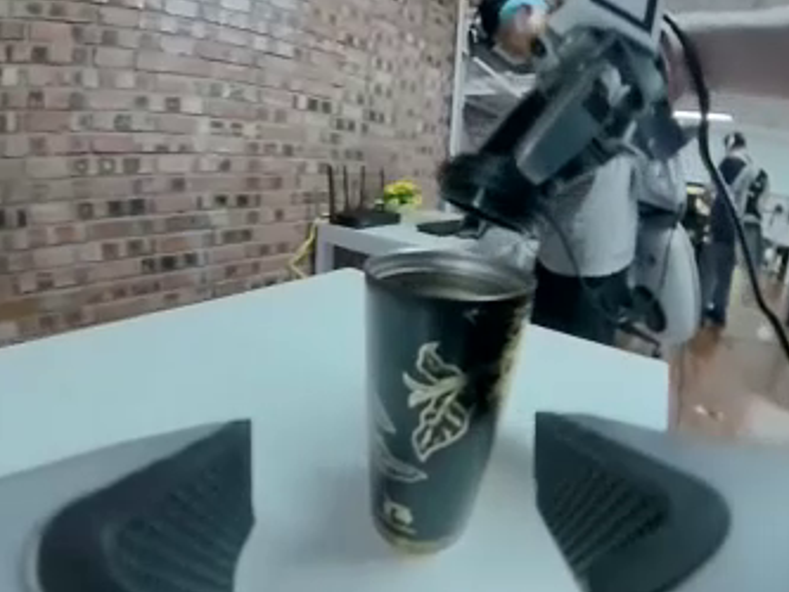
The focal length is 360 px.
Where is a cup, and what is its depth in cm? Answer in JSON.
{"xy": [441, 399], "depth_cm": 17.6}
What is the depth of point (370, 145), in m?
1.618
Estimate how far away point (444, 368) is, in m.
0.172
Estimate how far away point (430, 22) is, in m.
1.736
